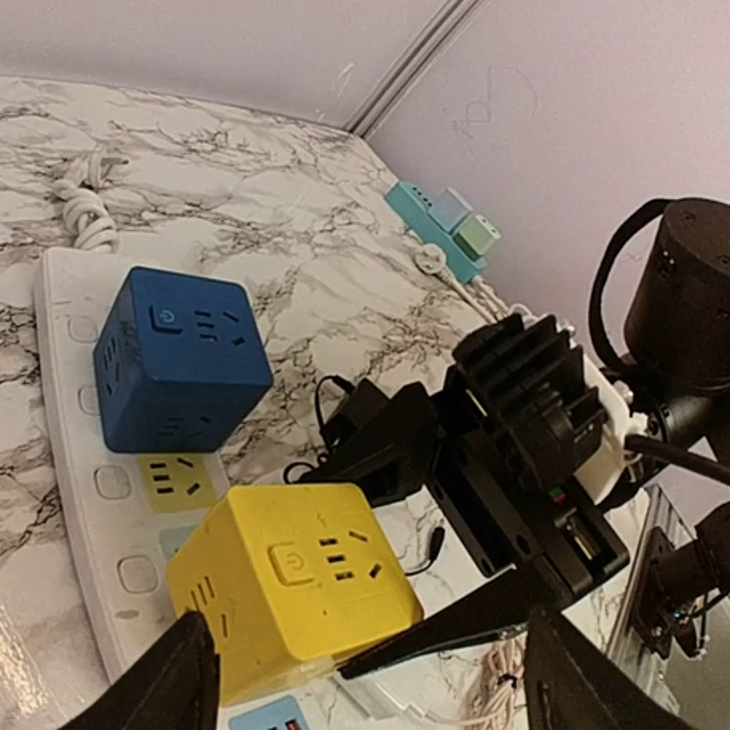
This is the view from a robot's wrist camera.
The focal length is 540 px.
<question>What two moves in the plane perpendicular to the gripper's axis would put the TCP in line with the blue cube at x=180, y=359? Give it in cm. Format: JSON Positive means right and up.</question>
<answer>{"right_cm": -7.3, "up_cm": 0.3}</answer>
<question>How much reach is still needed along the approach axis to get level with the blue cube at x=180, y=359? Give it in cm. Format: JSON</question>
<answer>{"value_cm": 12.0}</answer>
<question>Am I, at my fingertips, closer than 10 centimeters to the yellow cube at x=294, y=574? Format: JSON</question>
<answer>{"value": true}</answer>
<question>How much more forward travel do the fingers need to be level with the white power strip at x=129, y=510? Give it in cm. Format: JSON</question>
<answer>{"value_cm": 9.9}</answer>
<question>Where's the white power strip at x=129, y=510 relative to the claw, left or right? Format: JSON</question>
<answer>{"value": "left"}</answer>
